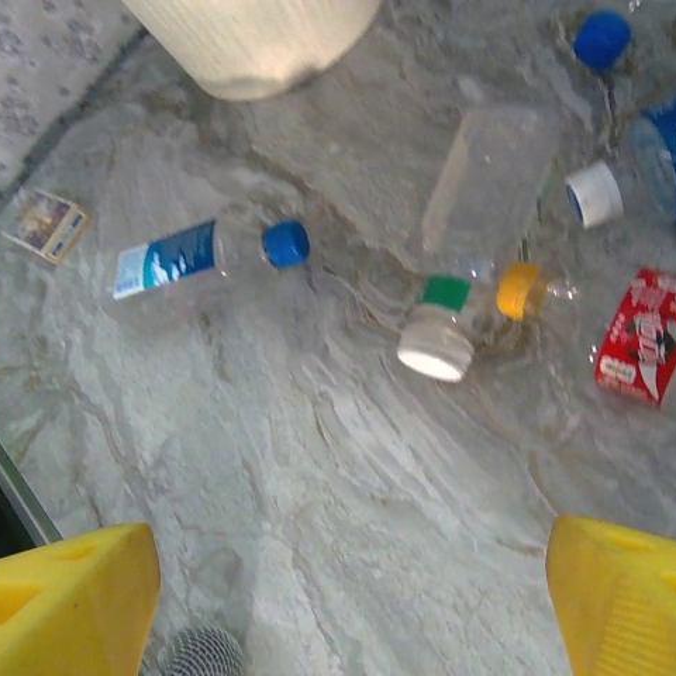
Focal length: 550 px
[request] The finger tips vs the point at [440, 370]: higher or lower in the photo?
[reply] lower
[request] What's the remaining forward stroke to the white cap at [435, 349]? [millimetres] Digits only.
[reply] 193
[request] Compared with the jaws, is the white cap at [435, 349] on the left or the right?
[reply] right
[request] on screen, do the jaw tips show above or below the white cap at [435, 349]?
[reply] below
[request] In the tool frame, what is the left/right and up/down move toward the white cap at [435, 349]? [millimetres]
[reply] 47 right / 58 down
